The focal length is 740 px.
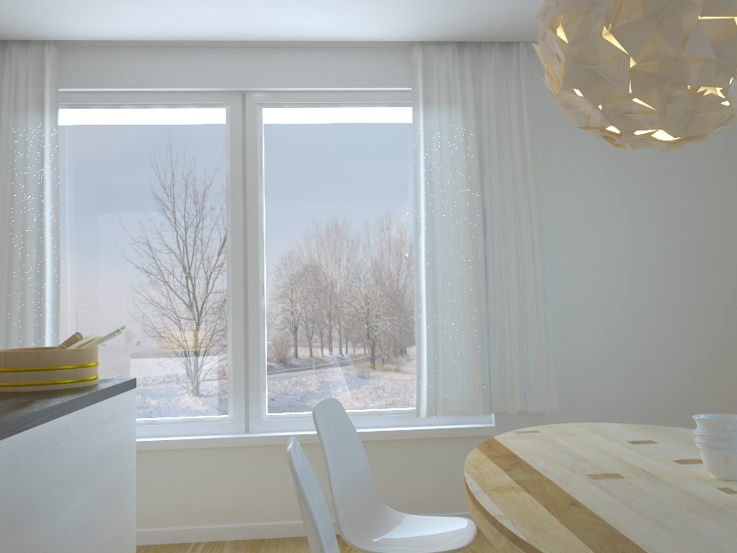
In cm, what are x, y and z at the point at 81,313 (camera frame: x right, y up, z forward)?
(-158, -20, 413)

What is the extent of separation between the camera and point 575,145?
4244mm

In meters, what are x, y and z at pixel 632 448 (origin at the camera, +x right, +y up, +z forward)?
(0.85, -0.55, 2.39)

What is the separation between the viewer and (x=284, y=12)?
12.1 feet

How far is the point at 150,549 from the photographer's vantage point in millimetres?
3922

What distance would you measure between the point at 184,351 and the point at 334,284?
91cm

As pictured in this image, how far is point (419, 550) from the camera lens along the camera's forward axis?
228 cm

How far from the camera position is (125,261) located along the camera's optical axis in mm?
4161

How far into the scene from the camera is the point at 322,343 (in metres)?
4.20

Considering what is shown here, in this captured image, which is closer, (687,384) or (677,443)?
(677,443)

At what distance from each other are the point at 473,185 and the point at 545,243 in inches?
20.4

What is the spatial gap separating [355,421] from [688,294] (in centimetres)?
205

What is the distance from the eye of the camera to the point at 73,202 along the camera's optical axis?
13.7ft

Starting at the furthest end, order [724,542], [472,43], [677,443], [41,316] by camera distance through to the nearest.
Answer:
[472,43] → [41,316] → [677,443] → [724,542]

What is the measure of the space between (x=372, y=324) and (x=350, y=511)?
6.00 ft

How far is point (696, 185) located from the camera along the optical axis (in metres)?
4.27

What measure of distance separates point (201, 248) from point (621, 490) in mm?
2904

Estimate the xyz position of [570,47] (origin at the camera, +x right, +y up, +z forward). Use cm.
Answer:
(49, 56, 177)

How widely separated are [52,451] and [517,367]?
8.39 ft

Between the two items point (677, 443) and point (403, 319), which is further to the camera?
point (403, 319)

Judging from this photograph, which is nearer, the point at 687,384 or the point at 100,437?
the point at 100,437

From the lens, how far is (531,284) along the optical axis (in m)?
4.12

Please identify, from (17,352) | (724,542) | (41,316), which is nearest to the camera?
(724,542)
